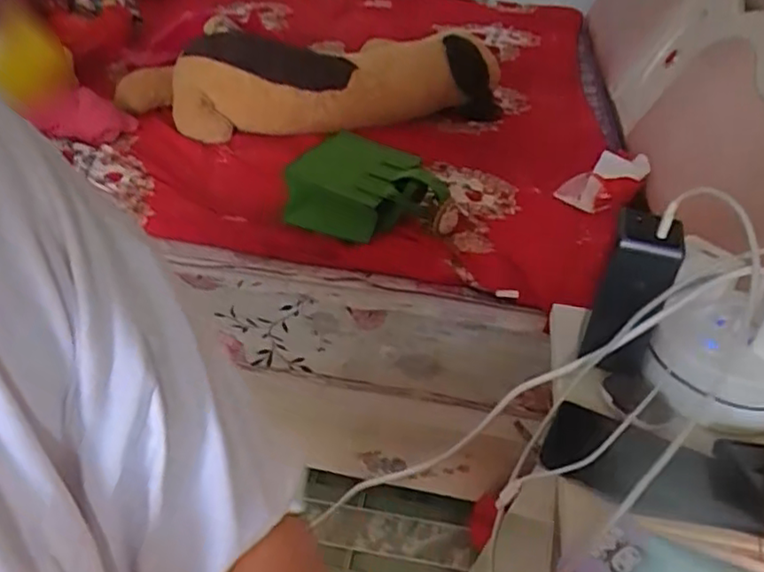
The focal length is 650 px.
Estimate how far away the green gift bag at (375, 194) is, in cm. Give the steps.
Opposite edges: (295, 158), (443, 202)
Physical size ≈ 27.5 cm
Size in the image = √((443 − 295)² + (202 − 158)²) = 154 px
Depth = focal length × physical size / size in the image = 650 × 27.5 / 154 = 116.1 cm
